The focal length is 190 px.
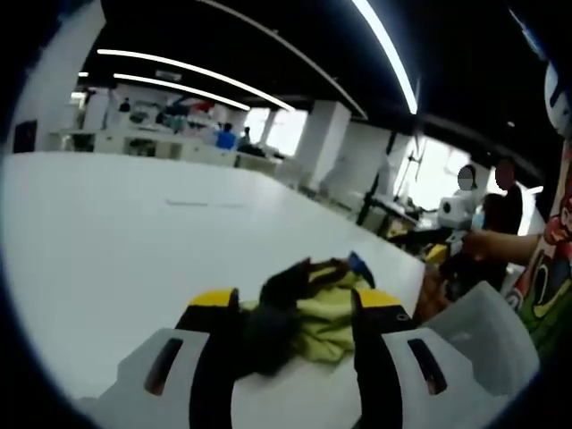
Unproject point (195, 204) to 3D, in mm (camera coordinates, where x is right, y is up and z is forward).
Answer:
(-271, 16, 475)

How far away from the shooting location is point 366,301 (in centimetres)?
8.8

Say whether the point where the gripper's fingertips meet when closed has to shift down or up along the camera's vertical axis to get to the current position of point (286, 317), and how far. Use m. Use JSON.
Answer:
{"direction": "down", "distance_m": 0.053}

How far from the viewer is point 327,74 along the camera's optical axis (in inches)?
112.78

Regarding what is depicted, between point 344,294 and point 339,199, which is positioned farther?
point 339,199

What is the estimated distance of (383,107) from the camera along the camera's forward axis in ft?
11.82

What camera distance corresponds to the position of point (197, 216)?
41.7 centimetres

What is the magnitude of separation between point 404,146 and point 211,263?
16.401ft

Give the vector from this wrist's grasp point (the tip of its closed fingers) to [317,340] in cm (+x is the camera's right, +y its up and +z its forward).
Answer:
(3.0, -9.9, 5.6)

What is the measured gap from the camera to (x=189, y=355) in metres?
0.04

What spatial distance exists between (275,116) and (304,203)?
560.5cm

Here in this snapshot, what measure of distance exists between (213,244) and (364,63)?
3.51 metres

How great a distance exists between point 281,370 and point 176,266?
21.1cm

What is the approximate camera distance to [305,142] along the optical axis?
172.70 inches

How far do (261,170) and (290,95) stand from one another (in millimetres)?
3189

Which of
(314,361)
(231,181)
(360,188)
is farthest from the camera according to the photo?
(360,188)

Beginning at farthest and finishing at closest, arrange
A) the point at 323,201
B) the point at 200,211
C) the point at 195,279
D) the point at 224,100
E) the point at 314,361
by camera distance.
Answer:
1. the point at 224,100
2. the point at 323,201
3. the point at 200,211
4. the point at 195,279
5. the point at 314,361

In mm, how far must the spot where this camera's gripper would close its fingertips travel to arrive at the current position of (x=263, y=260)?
242

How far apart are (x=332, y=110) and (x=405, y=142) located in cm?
199.4

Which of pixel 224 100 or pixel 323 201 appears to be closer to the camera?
pixel 323 201

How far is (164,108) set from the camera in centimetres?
410.8

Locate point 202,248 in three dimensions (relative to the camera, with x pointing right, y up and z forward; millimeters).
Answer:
(-169, -70, 319)

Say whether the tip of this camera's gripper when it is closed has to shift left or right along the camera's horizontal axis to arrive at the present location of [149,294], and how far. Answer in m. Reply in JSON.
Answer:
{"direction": "left", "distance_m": 0.182}

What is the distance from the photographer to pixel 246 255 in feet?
1.15

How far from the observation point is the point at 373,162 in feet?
14.59

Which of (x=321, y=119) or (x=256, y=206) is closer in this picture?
(x=256, y=206)

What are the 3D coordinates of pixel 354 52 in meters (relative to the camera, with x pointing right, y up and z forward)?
(0.970, 2.512, 2.125)
